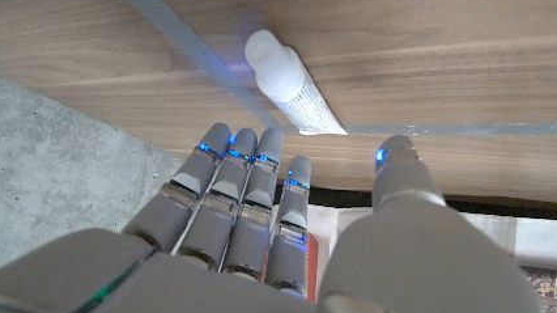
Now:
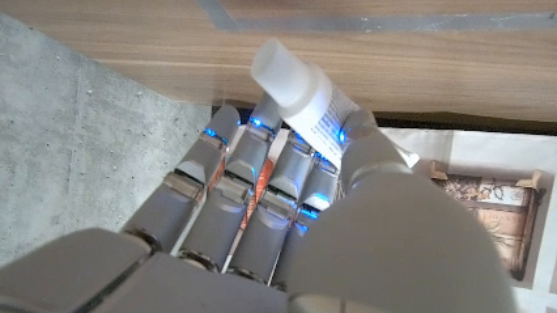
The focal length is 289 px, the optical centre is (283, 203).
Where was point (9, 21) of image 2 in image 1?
[100, 125]
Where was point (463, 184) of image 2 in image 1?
[534, 276]
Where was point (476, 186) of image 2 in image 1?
[551, 280]
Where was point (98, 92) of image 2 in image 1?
[162, 175]
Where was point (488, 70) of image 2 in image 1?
[552, 165]
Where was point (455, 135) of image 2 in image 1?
[519, 222]
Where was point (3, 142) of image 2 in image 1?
[80, 223]
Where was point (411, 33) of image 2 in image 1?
[460, 136]
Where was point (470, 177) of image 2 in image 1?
[542, 270]
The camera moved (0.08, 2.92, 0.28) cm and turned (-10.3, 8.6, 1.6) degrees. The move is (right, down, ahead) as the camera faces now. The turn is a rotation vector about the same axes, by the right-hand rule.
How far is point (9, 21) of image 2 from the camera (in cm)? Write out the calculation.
Same point in image 1: (100, 125)
Lens distortion: small, but non-square pixels can throw off triangulation
Depth by eye: about 28.8 cm
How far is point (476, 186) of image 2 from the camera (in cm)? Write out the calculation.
Same point in image 1: (551, 280)
Lens distortion: small, but non-square pixels can throw off triangulation
Depth by eye: about 37.4 cm
